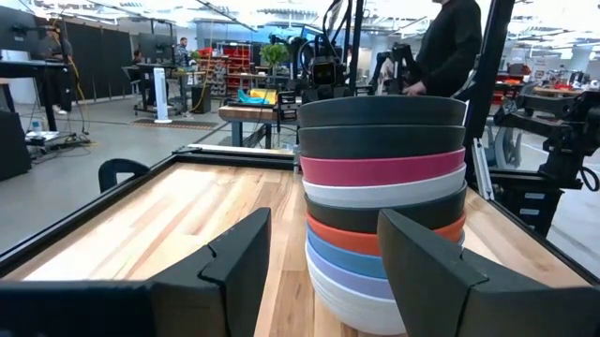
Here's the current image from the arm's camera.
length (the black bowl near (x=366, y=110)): 13.1cm.
